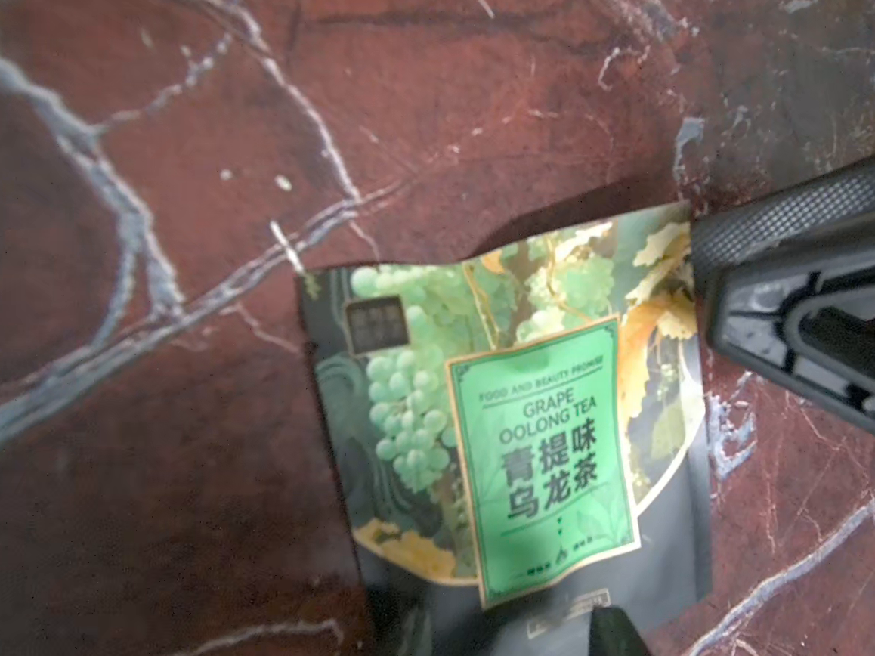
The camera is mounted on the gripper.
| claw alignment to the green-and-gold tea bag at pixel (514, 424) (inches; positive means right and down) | [0.0, -1.2] |
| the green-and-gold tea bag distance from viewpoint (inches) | 3.8 |
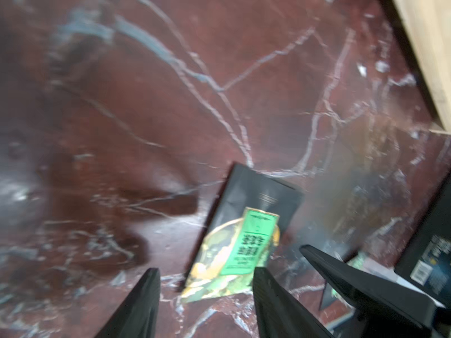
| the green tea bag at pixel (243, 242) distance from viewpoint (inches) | 5.2 |
